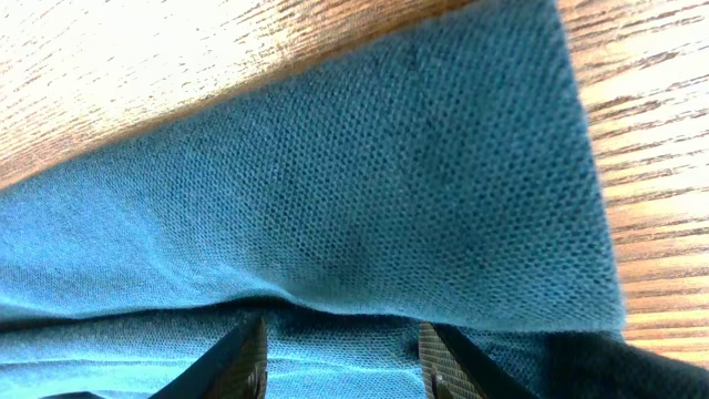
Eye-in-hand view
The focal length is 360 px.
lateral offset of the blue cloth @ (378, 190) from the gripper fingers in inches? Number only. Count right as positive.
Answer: 0.2
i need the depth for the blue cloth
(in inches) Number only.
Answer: 3.0
